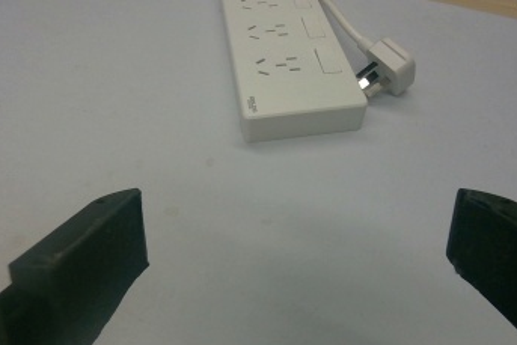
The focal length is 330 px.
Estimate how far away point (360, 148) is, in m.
0.233
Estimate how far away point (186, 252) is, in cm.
18.7
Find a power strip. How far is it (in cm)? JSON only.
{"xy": [302, 97], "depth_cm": 22.5}
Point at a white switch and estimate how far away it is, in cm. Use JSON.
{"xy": [311, 18], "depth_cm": 27.6}
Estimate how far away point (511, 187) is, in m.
0.217
